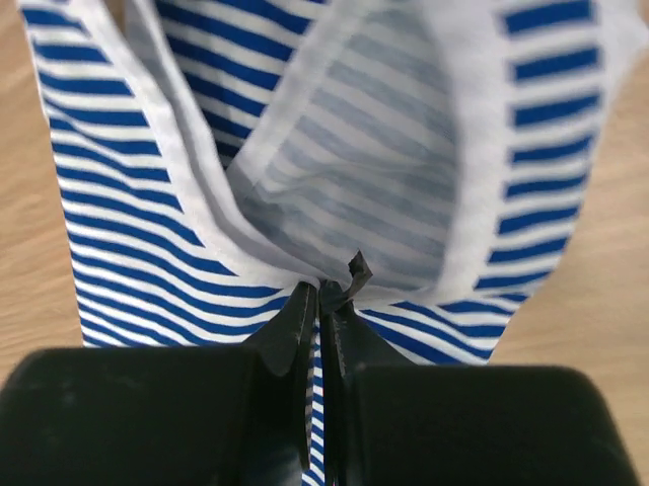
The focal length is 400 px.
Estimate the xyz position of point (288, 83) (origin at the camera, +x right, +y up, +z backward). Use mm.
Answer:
(-12, 49, -123)

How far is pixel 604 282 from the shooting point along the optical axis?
0.125 meters

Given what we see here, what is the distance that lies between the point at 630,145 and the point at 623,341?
6.6 centimetres

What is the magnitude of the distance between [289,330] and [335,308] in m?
0.022

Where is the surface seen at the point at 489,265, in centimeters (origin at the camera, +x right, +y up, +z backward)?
(5.3, -0.8, -12.8)

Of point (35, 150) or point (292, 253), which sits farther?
point (35, 150)

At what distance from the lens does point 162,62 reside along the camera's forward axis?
12.4 cm

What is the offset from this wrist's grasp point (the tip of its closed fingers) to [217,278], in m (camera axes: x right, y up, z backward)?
(-0.041, 0.003, -0.010)

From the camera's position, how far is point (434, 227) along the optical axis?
0.134 m

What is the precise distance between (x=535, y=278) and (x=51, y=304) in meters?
0.226

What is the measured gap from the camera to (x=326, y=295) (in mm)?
126

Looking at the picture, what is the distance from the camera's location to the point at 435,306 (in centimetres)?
14.2

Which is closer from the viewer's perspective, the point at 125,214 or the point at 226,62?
the point at 226,62

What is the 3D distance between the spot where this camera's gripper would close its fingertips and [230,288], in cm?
3.7

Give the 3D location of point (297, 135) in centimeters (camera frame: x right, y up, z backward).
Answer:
(-0.9, 3.5, -12.8)

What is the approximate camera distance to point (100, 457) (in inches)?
1.14

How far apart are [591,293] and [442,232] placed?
51mm

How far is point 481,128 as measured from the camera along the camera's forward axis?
0.112 metres

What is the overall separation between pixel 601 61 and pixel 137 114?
0.458 ft

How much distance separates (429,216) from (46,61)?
0.460 feet

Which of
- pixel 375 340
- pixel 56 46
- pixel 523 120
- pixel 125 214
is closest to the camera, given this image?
pixel 375 340

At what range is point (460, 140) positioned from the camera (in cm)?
11.6

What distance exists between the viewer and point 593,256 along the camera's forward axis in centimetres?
12.3

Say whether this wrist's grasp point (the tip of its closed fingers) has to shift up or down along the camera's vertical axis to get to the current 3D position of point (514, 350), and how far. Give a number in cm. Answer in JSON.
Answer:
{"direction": "down", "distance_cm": 2.1}

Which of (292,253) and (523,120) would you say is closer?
(523,120)

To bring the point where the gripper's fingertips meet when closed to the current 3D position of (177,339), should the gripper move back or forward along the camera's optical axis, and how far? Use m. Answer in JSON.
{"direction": "forward", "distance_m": 0.035}

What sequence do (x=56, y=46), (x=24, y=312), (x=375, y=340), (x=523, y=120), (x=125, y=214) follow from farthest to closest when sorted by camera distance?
(x=24, y=312)
(x=125, y=214)
(x=56, y=46)
(x=523, y=120)
(x=375, y=340)
